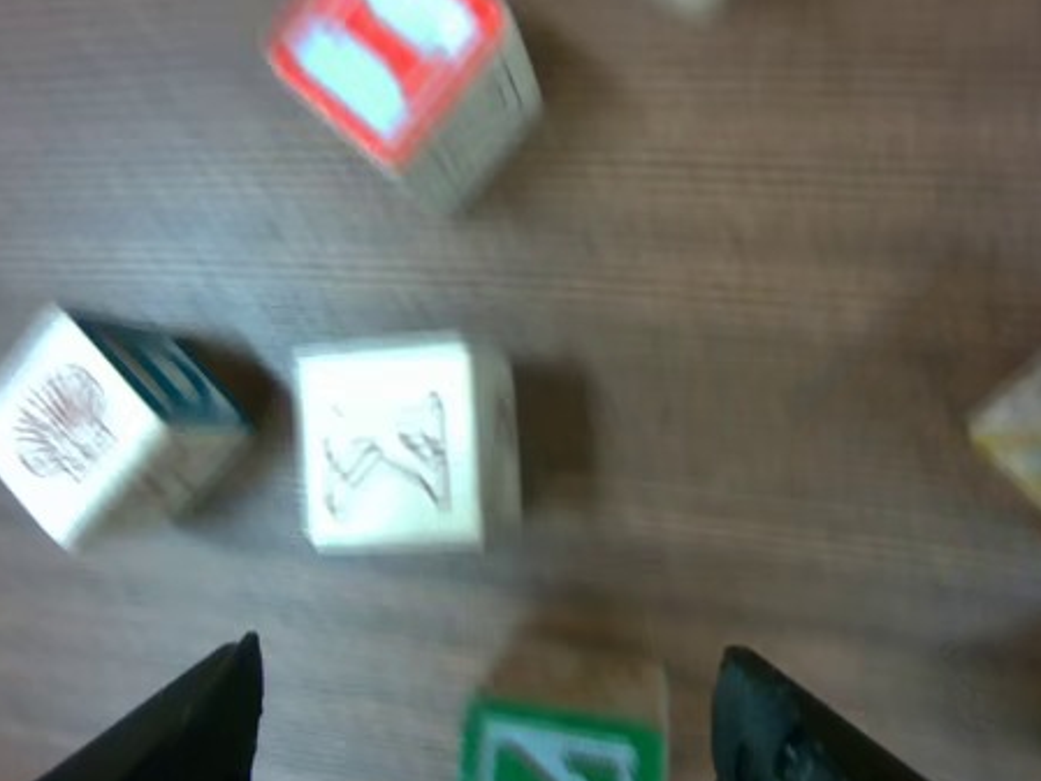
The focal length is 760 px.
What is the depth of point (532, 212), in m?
0.142
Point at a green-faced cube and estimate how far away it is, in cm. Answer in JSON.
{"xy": [105, 427], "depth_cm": 12.6}
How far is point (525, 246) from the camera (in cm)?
14.2
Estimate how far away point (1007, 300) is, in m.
0.124
